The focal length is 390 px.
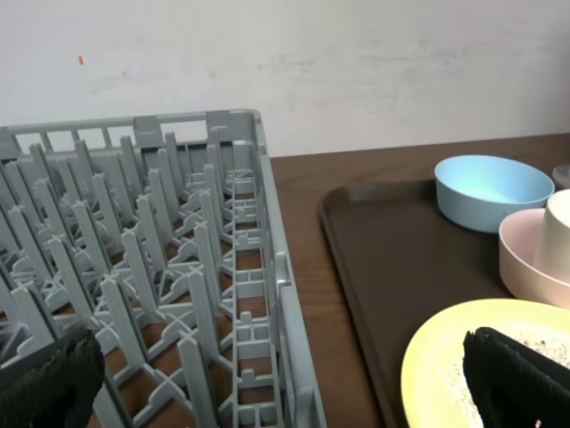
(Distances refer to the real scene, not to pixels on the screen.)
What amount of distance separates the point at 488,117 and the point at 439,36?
167 mm

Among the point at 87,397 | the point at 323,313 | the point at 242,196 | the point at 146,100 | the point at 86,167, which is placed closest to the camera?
the point at 87,397

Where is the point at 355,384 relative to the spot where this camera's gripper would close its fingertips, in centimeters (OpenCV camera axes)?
(5.2, 8.5, 17.4)

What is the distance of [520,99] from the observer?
63.2 centimetres

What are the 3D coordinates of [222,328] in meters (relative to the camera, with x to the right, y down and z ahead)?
(-0.052, 0.095, 0.319)

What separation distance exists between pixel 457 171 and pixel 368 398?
1.034 ft

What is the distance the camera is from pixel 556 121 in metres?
0.66

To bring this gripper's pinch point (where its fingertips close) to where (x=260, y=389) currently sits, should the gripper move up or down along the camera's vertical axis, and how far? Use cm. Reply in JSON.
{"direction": "down", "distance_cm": 8.9}

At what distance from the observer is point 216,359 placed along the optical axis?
0.28m

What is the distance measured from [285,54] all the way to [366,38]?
0.12m

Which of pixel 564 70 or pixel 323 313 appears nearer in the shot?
pixel 323 313

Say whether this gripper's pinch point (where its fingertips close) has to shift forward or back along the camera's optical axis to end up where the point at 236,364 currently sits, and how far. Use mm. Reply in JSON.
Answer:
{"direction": "forward", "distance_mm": 184}

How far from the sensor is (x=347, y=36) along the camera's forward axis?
54.9 centimetres

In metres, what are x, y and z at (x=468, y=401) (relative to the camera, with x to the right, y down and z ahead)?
(0.119, 0.122, 0.250)

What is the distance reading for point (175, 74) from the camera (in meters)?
0.55

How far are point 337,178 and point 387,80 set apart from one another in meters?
0.18

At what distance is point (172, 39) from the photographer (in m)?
0.52

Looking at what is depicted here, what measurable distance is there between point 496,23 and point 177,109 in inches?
19.20

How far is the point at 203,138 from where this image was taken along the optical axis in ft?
1.73

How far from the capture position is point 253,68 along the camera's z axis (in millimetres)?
555

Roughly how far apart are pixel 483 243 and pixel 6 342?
1.461 ft

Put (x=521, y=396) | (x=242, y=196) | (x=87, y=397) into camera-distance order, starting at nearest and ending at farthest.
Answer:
(x=521, y=396) < (x=87, y=397) < (x=242, y=196)

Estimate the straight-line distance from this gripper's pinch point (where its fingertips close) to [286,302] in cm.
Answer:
9.0

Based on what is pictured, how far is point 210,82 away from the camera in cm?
55.8

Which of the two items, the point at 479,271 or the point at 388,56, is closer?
the point at 479,271

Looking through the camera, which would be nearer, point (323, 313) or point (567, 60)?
point (323, 313)

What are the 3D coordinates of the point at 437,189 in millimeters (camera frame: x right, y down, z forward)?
(176, -28, 448)
